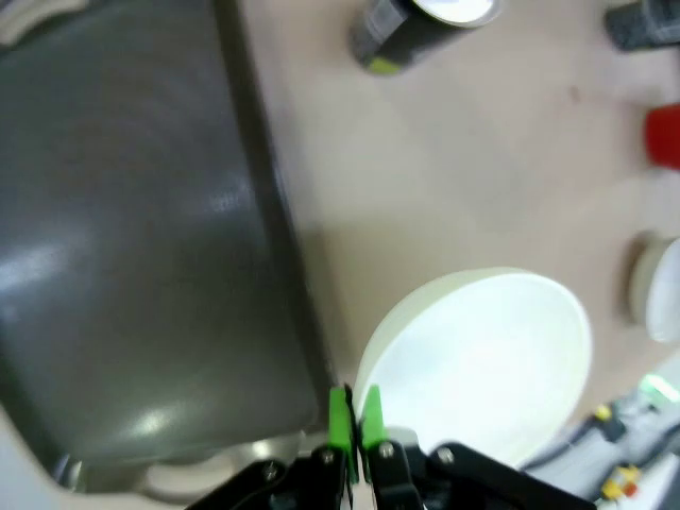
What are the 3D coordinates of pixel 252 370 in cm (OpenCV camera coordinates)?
(-5.8, 7.8, 27.1)

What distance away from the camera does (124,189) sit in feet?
0.706

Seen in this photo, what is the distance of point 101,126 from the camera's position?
20.0 cm

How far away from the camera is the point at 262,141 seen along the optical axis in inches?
9.19

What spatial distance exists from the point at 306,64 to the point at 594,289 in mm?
346

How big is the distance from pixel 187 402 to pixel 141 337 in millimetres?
62

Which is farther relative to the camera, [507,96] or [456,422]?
[507,96]

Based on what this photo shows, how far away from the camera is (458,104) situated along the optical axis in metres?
0.263

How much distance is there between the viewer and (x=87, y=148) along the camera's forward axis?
201 millimetres

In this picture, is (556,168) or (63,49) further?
(556,168)

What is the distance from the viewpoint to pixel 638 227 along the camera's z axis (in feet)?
1.103

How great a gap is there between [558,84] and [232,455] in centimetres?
41.8

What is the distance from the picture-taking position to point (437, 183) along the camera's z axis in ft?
0.907

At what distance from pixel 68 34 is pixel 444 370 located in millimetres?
293

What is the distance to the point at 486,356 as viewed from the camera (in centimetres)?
15.6

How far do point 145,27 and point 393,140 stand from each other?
18.6 cm

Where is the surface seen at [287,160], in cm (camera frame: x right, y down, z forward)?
(-2.9, -6.6, 24.2)

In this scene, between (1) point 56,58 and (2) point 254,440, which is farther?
(2) point 254,440

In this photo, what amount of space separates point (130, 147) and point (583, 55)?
381 mm

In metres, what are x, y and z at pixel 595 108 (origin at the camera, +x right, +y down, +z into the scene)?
(0.249, -0.146, 0.283)

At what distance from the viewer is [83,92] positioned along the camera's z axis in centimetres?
19.0
